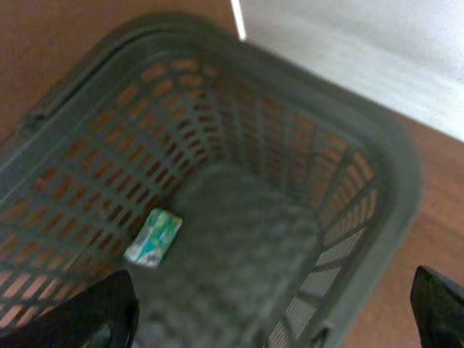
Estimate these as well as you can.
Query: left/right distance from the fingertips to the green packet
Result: Left by 17.3 cm
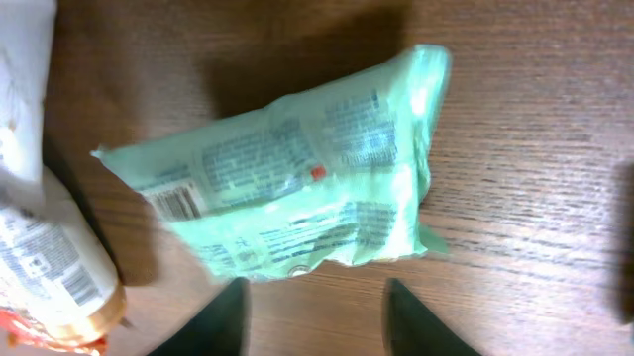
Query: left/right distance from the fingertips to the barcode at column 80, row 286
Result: Left by 13.1 cm
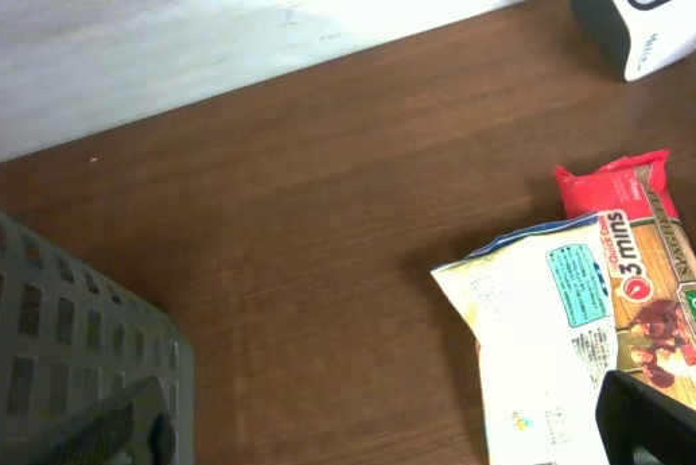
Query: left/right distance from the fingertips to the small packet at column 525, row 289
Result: Right by 10.5 cm
